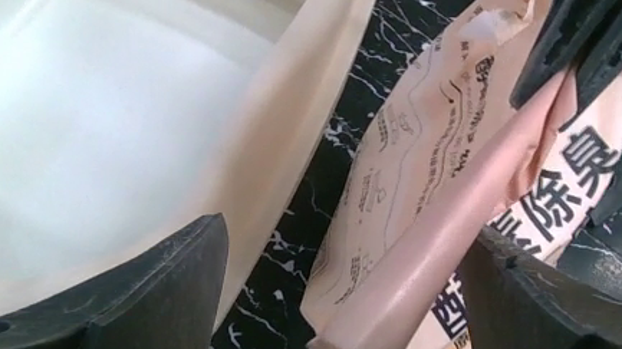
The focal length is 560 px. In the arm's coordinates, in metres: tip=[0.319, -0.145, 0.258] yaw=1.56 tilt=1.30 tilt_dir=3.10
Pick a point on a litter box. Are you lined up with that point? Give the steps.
Litter box: at (125, 12)
Where the gripper would land, going straight down: (305, 344)
Offset right in the picture ≈ -0.155 m
Offset up in the picture ≈ 0.251 m
Picture right, in the arm's axes = (cos(yaw), sin(yaw)) = (cos(1.56), sin(1.56)) = (0.011, 1.000)
Picture up, in the arm's axes = (-sin(yaw), cos(yaw)) = (-1.000, 0.011)
Move = offset right × picture right + offset up × picture up = -0.155 × (0.011, 1.000) + 0.251 × (-1.000, 0.011) = (-0.253, -0.152) m
New position = tip + move = (0.319, -0.145) + (-0.253, -0.152) = (0.066, -0.297) m
Distance to move = √((-0.253)² + (-0.152)²) = 0.295 m
Lined up (within 0.02 m)? 0.295 ≥ 0.02, so no
